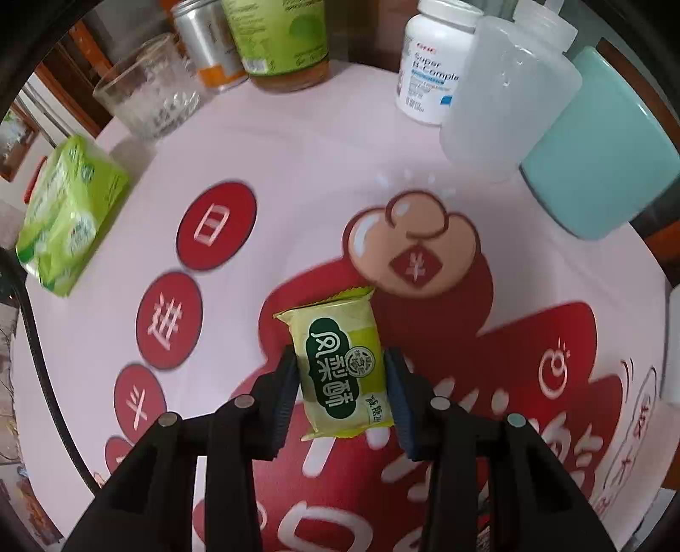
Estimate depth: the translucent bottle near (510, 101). 79 millimetres
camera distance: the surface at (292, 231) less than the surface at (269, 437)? no
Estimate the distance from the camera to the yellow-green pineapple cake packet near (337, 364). 109 millimetres
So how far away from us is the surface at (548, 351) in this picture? 114 millimetres
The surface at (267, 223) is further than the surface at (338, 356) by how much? 26 millimetres
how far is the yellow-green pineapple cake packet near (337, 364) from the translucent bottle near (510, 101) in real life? 149 millimetres
